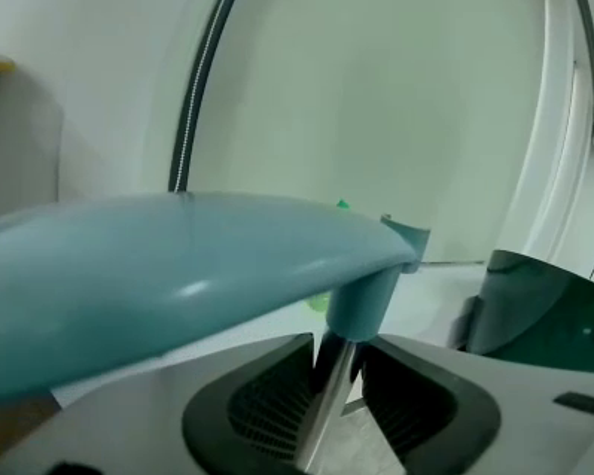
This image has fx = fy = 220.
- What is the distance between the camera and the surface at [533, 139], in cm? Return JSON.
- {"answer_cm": 81.3}
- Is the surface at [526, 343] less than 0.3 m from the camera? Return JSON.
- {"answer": false}
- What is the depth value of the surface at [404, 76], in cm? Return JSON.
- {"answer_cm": 46.7}
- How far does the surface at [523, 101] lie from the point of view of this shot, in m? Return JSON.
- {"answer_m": 0.679}
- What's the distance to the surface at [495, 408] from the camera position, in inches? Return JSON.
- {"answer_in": 1.5}
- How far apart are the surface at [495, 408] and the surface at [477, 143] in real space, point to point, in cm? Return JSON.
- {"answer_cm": 99.9}
